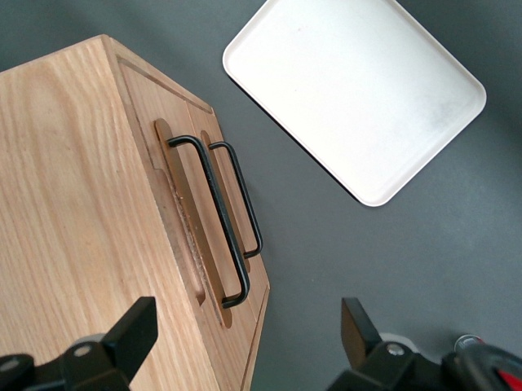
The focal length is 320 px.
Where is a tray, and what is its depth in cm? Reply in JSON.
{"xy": [351, 75], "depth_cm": 52.4}
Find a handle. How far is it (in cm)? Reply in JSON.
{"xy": [229, 301], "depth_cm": 29.6}
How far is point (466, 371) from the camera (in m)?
0.084
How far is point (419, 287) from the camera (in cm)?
55.6
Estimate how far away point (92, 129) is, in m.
0.235
